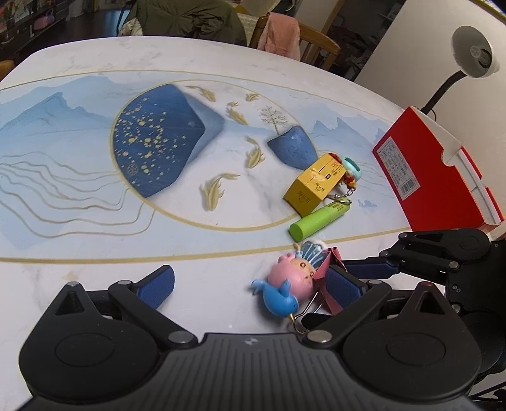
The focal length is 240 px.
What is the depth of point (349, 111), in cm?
43.3
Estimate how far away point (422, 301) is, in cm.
6.9
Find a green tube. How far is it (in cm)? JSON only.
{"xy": [324, 216], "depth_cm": 22.0}
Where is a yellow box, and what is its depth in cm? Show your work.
Location: (315, 183)
Edge pixels: (302, 172), (327, 194)
Apparent size = √((327 - 302)² + (194 - 172)²) = 33 px
Actual size ≈ 3.1 cm
Distance from the camera = focal length × actual size / apparent size = 240 × 3.1 / 33 = 22.5 cm
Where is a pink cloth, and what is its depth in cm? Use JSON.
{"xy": [280, 39], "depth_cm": 88.2}
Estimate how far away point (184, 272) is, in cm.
16.5
